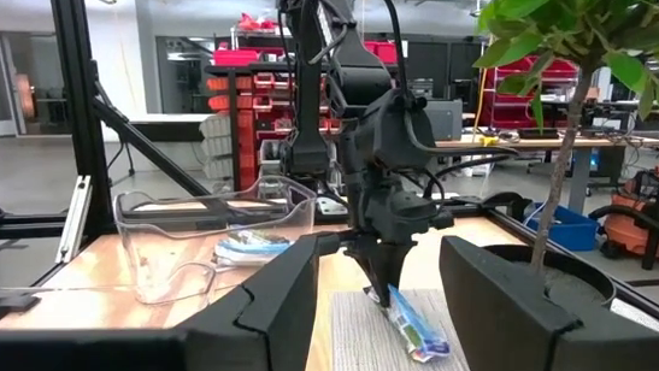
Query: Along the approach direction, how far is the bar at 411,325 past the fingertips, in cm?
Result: 23.0
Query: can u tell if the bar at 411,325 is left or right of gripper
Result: right
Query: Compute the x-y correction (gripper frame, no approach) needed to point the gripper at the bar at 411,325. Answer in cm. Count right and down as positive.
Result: (6.0, 22.4)
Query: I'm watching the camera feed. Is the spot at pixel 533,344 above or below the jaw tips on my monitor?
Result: below
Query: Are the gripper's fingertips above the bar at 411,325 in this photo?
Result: yes
